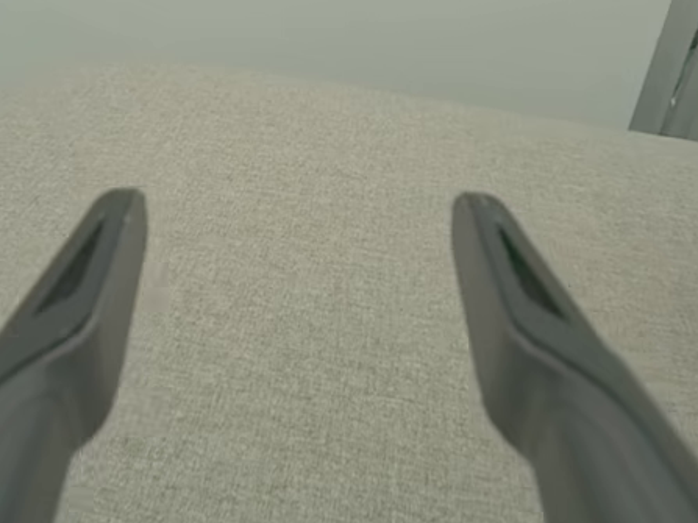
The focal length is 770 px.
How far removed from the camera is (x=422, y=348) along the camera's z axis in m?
0.302

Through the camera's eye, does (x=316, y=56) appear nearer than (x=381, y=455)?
No

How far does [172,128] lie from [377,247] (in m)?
0.155

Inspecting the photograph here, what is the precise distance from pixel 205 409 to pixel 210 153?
0.581ft

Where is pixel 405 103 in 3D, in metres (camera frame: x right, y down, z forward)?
(0.037, -0.103, 0.493)

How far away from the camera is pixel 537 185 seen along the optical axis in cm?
41.7

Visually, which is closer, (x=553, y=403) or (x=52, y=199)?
(x=553, y=403)

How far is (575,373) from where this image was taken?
79 millimetres

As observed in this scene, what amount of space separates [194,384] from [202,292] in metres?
0.048

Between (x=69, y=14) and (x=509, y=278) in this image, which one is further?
(x=69, y=14)

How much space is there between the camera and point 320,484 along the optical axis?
0.830ft

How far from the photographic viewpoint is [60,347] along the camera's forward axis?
3.12 inches

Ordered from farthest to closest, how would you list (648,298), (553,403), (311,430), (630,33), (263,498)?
1. (630,33)
2. (648,298)
3. (311,430)
4. (263,498)
5. (553,403)

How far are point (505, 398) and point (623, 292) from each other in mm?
277

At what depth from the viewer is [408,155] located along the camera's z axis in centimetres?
42.7

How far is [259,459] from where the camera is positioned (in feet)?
0.843

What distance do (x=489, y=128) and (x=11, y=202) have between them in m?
0.279

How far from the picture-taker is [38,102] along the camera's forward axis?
44.9cm

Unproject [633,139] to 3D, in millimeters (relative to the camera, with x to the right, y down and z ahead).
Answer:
(177, -77, 491)

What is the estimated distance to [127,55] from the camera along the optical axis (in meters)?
0.838

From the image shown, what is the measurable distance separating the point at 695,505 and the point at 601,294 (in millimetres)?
287

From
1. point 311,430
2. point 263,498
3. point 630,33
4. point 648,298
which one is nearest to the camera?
point 263,498

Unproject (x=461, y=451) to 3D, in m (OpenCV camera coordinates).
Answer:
(0.037, 0.063, 0.269)
